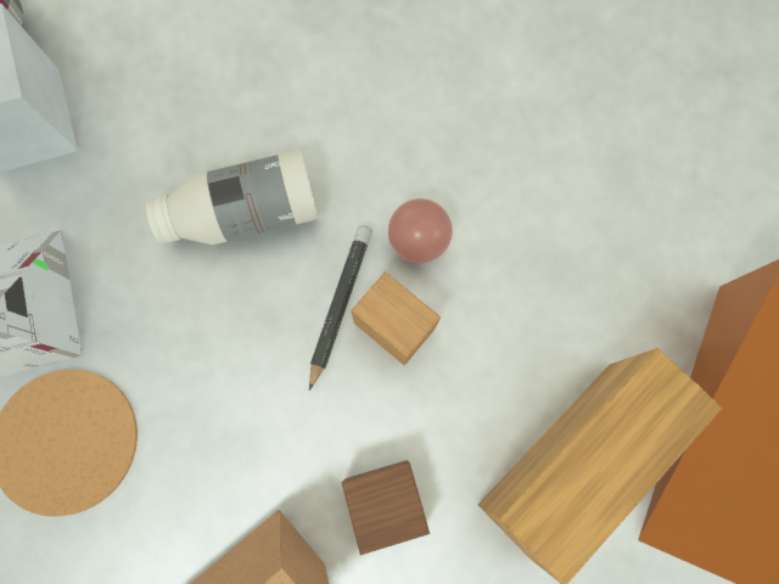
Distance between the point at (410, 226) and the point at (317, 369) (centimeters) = 11 centimetres
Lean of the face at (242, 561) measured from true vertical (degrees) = 16 deg
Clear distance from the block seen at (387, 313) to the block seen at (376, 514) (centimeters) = 6 centimetres
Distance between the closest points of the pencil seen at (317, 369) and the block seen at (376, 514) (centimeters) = 6 centimetres
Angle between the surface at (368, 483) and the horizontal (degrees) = 1 deg
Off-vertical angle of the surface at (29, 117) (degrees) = 0 deg
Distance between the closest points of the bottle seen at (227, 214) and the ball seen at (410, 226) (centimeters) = 5 centimetres
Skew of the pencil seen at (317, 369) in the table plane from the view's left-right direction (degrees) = 72 deg
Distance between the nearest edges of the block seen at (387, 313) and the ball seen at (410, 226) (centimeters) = 2 centimetres
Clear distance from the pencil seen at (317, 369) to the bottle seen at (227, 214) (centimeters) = 3 centimetres
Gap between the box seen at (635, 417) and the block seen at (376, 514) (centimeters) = 3 centimetres
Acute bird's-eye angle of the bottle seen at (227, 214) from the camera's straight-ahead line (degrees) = 72 deg
